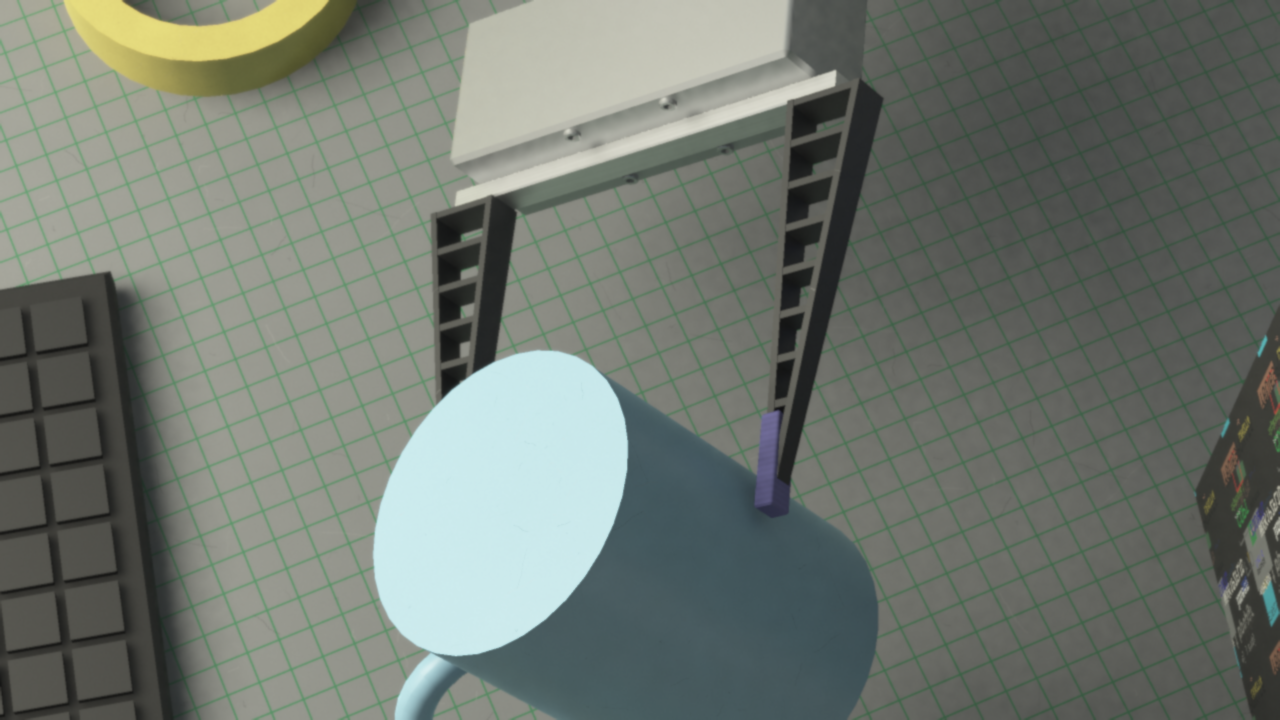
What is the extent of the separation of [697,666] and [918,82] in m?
0.302

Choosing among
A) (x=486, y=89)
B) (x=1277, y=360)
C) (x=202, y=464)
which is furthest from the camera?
(x=202, y=464)

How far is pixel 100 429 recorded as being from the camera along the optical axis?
955 millimetres

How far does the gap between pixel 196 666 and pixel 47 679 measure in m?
0.046

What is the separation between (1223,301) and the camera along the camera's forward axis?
98.8 cm

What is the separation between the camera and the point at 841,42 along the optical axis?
0.856m

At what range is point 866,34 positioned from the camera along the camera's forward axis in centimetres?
102.6

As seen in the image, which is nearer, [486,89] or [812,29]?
[812,29]

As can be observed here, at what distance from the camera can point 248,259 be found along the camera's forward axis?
993 millimetres

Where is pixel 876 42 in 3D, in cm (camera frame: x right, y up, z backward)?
(7.8, 10.4, -102.5)

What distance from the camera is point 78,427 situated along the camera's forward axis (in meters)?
0.952

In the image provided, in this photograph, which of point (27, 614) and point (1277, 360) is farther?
point (27, 614)

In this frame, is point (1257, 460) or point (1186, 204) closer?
point (1257, 460)

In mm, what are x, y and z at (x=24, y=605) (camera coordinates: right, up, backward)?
(-183, -73, -929)

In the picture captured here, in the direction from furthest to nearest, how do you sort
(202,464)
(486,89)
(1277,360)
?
(202,464) > (486,89) > (1277,360)

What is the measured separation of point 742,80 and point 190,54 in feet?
0.747

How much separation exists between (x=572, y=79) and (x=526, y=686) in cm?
19.4

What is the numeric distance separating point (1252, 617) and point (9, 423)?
37.8cm

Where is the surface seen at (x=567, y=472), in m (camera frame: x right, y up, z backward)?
(-0.018, -0.028, -0.764)

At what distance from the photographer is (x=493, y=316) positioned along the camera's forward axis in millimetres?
891

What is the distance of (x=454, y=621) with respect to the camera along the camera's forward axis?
766 millimetres

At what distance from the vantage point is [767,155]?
1.008 metres
